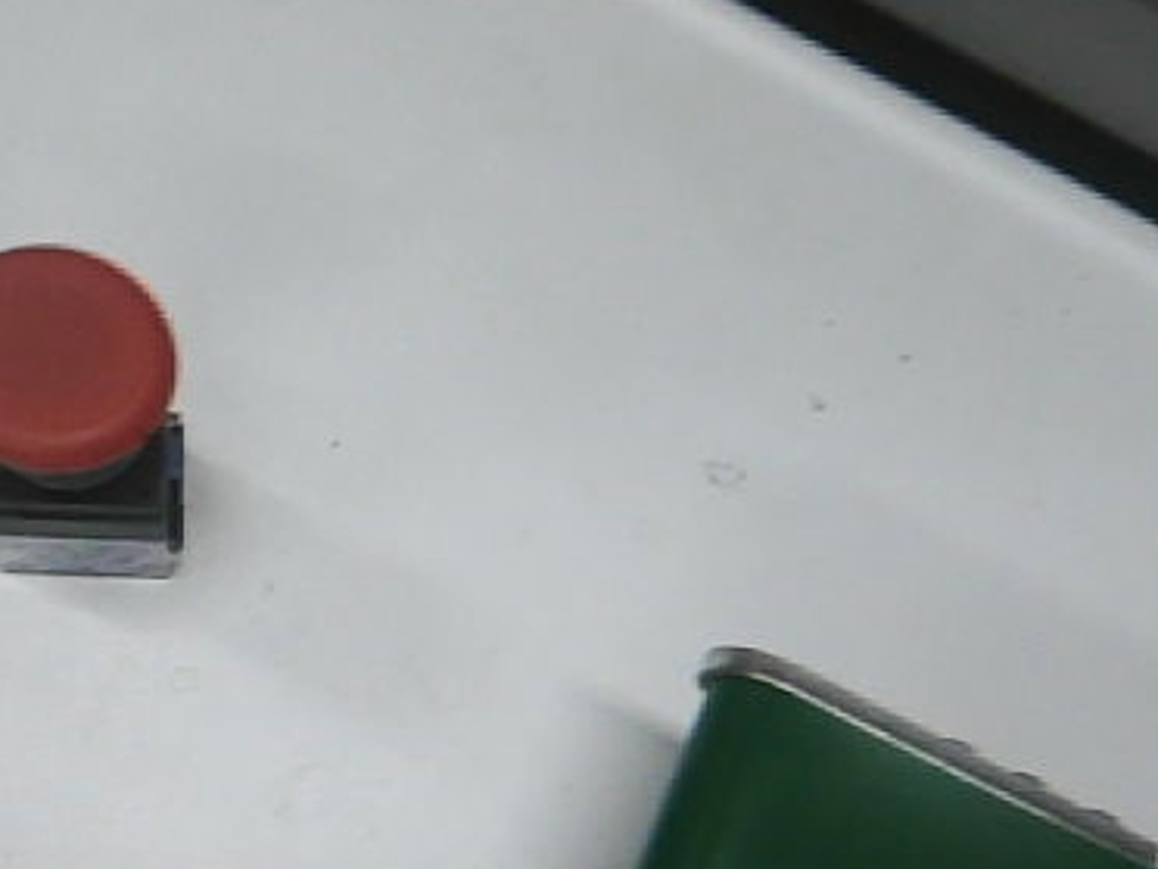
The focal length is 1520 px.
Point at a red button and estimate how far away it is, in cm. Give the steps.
Position in the image: (45, 341)
Endpoints: (49, 247), (49, 471)
Span in pixels = 471 - 247 = 224 px
True span: about 3.8 cm
Distance from the camera = focal length * true span / span in pixels = 1520 * 3.8 / 224 = 25.8 cm
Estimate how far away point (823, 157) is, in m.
0.370
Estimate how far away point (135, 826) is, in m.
0.297
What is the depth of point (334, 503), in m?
0.322
